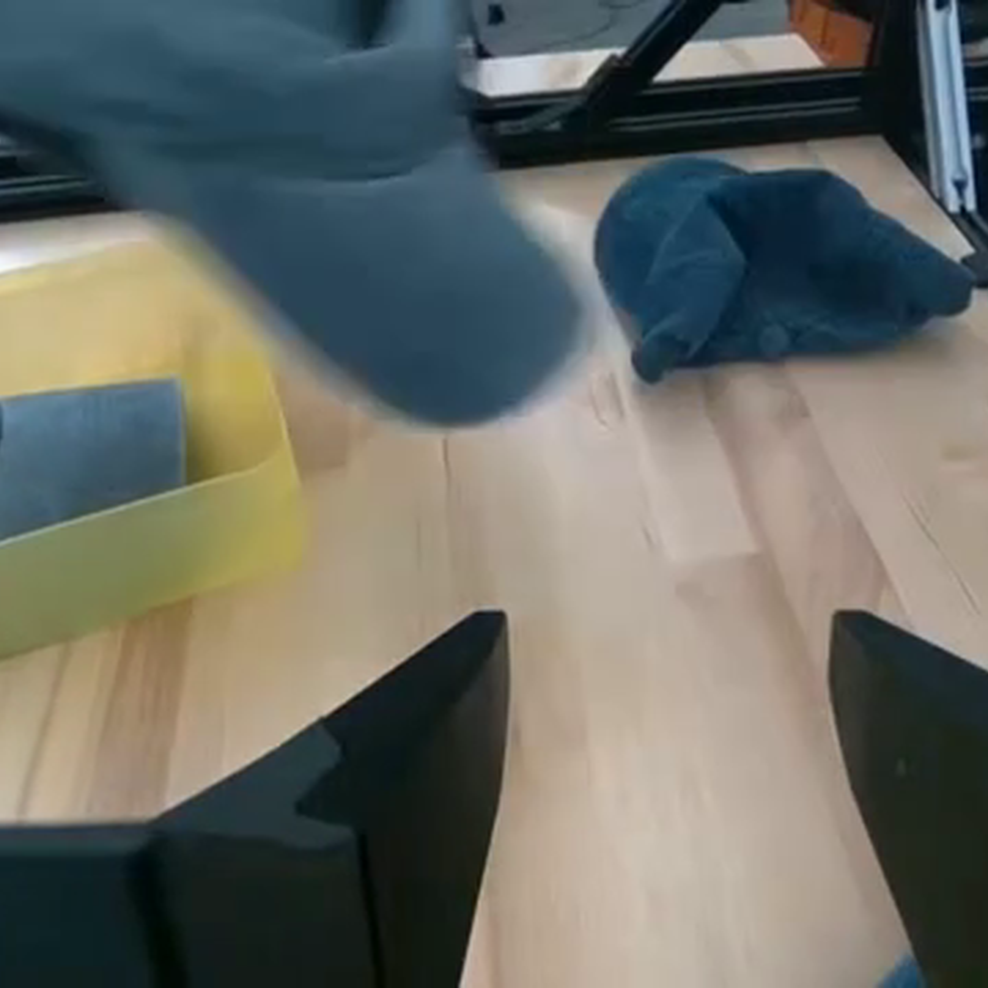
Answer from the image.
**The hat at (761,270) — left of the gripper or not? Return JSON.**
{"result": false}

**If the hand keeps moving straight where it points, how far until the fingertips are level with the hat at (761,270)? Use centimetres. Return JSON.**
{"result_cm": 41.8}

